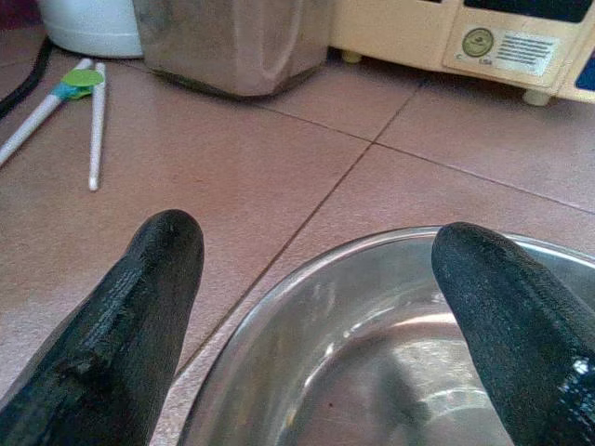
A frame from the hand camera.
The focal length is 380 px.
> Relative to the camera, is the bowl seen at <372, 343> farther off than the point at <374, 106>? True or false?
false
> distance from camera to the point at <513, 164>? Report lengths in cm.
23.2
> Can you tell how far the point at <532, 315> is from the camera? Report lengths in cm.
6.6
